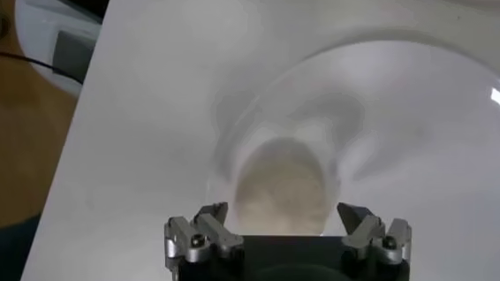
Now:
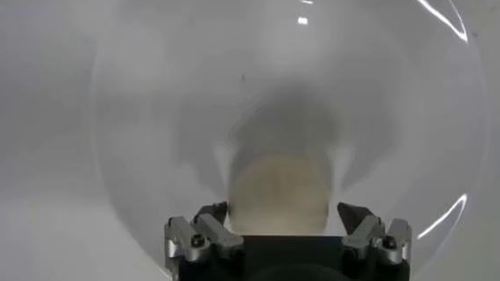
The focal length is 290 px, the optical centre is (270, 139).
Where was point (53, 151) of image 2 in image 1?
[165, 206]
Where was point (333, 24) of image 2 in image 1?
[437, 148]
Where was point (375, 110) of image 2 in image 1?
[461, 238]
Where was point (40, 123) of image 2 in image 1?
[160, 180]
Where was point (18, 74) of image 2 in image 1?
[153, 136]
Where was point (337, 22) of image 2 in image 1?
[442, 147]
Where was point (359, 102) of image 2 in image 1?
[445, 227]
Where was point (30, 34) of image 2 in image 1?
[169, 104]
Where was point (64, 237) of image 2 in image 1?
[157, 280]
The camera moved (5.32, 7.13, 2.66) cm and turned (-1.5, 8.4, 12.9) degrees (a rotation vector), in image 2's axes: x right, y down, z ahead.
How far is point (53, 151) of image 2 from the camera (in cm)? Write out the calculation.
Same point in image 1: (165, 206)
Lens distortion: small
Corrected for the turn = (165, 206) rotated by (1.5, -8.4, -12.9) degrees = (134, 230)
Disparity in x = 134 − 53 = 81 px
Pixels from centre = 134 − 270 = -136 px
Depth = (focal length × move right − pixels from centre × move ahead) / disparity = (290 × 5.32 − (-136) × 2.66) / 81 = (1542.8 − (-361.76)) / 81 = 1904.56 / 81 = 23.5 cm
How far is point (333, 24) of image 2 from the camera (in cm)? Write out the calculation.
Same point in image 1: (437, 148)
Lens distortion: small
Corrected for the turn = (437, 148) rotated by (1.5, -8.4, -12.9) degrees = (382, 110)
Disparity in y = 110 − 24 = 86 px
Pixels from centre = 110 − 139 = -29 px
Depth = (focal length × move down − pixels from centre × move ahead) / disparity = (290 × 7.13 − (-29) × 2.66) / 86 = (2067.7 − (-77.14)) / 86 = 2144.84 / 86 = 24.9 cm
